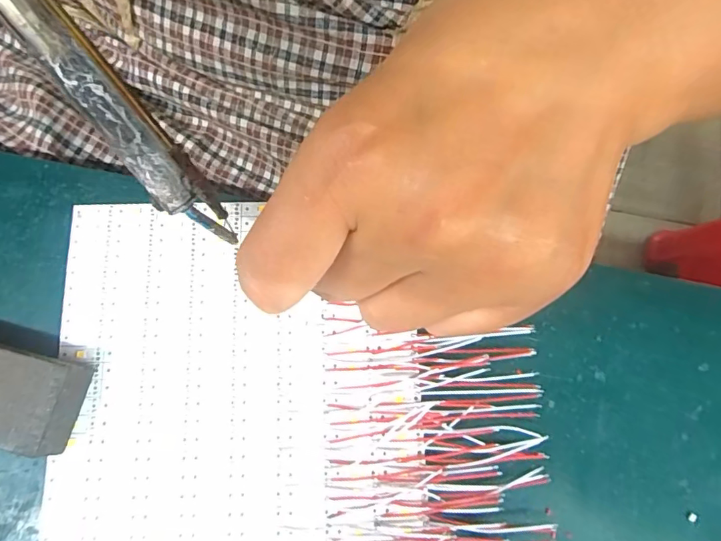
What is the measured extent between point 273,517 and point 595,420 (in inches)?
5.03

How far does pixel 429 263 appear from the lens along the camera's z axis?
4.61 inches

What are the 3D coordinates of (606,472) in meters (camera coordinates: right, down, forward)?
(0.092, 0.076, 0.192)

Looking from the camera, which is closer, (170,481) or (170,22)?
(170,481)

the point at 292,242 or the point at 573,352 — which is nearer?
the point at 292,242

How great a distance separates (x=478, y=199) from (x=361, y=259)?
0.032 meters

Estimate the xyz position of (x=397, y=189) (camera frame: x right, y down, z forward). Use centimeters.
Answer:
(0.8, -1.8, 10.8)

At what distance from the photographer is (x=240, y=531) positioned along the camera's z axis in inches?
6.84

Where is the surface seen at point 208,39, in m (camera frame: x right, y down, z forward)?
(-0.077, -0.116, 0.243)

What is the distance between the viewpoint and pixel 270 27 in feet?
0.766

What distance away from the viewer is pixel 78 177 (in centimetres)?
20.1

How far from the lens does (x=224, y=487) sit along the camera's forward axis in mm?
177

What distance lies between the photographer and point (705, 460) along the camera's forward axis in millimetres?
198

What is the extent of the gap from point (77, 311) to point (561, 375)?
0.636ft

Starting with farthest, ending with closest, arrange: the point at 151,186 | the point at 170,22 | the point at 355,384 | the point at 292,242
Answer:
the point at 170,22, the point at 355,384, the point at 151,186, the point at 292,242

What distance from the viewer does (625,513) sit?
7.43 inches

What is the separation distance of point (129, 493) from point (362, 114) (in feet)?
0.517

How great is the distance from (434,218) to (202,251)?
0.392 ft

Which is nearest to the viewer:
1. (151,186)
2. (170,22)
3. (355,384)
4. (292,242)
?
(292,242)

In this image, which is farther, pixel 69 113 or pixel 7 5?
pixel 69 113

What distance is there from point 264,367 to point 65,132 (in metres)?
0.182

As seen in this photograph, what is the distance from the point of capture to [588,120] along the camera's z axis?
12.3 centimetres

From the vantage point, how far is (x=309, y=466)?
0.594 feet
